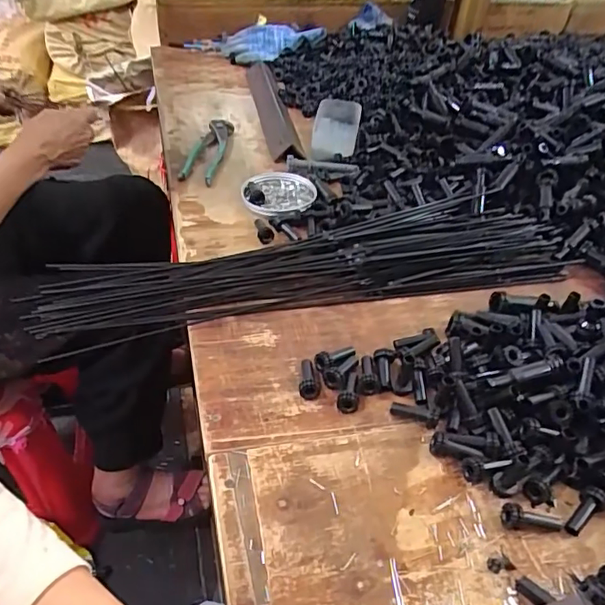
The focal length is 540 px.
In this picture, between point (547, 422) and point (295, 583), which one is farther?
point (547, 422)

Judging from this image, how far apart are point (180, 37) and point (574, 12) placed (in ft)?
2.586

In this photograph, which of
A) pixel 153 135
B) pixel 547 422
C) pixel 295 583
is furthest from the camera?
pixel 153 135

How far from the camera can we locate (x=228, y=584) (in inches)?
12.98

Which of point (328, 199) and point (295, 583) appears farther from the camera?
point (328, 199)

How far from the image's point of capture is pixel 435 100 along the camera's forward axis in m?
0.805

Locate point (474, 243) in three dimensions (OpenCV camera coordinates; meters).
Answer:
(0.184, -0.062, 0.600)

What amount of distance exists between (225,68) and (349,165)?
1.329ft

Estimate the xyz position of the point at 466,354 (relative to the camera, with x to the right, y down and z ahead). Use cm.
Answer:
(14.1, 4.6, 47.3)

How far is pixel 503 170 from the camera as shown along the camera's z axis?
68.2 cm

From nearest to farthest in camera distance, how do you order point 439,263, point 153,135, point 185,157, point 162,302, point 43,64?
point 162,302 → point 439,263 → point 185,157 → point 153,135 → point 43,64

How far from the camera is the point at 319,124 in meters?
0.820

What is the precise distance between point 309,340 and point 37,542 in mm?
274

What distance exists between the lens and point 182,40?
1.076m

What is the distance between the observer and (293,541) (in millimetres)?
354

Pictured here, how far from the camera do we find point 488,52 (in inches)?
36.80

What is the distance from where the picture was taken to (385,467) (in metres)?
0.404

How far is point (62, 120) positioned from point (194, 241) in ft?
0.891

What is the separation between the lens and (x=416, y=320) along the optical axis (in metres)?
0.534

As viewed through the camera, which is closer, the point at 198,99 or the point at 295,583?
the point at 295,583

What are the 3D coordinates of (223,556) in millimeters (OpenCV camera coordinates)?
(-52, 168, 342)

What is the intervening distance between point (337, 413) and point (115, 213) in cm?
59.9

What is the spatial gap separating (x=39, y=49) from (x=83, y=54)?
15.6 centimetres
